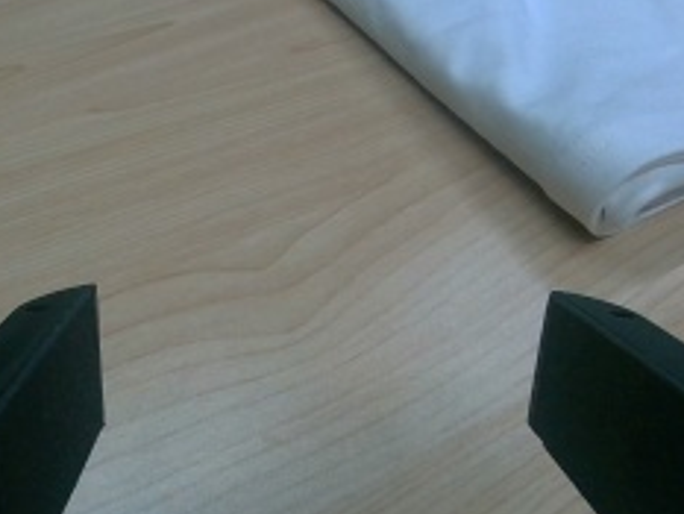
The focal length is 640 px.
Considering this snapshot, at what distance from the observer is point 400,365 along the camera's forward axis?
172 mm

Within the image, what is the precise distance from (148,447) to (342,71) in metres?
0.18

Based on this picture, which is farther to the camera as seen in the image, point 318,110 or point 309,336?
point 318,110

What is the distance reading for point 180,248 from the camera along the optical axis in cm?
19.8

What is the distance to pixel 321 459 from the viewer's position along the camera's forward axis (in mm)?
153

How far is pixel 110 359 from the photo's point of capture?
0.17 m

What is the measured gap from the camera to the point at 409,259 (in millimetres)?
199

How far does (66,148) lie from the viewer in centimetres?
23.0

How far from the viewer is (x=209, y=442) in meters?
0.15

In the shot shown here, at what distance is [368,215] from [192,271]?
0.197 ft

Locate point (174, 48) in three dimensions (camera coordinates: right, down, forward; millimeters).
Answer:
(-75, -94, 281)

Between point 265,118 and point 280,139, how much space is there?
1.4cm

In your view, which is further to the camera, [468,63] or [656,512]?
[468,63]

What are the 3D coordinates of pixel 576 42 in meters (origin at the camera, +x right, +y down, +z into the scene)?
(0.083, -0.077, 0.245)

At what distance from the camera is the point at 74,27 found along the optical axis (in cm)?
29.4

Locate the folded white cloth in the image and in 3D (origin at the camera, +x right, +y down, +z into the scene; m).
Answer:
(629, 57), at (0.098, -0.069, 0.237)

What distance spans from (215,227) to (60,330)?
12.6 centimetres

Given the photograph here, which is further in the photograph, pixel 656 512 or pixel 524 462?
pixel 524 462
